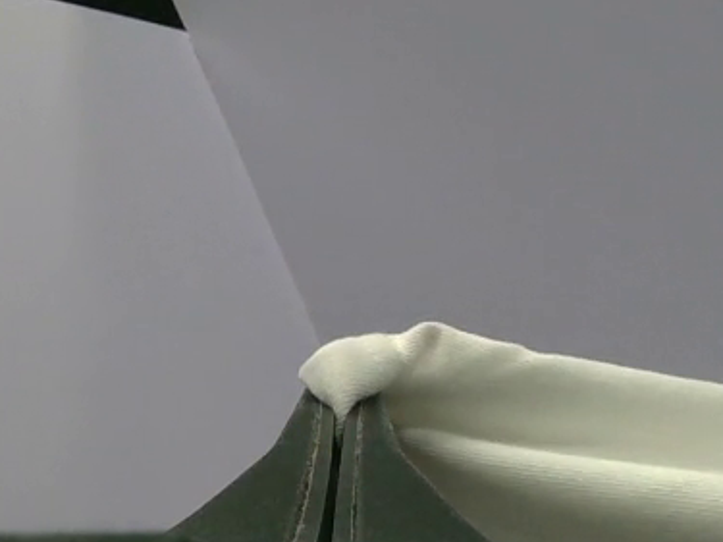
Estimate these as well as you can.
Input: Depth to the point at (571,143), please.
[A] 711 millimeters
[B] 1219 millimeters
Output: A
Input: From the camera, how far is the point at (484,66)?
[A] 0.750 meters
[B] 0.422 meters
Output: A
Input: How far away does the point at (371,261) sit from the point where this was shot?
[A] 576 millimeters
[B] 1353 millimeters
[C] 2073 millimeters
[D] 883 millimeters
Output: D
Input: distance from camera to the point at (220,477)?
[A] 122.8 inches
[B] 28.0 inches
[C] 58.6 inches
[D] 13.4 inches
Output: B
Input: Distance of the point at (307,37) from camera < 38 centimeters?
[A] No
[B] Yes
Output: A
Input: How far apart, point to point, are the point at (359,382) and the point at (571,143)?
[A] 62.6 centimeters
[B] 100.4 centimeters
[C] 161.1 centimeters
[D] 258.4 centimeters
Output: A
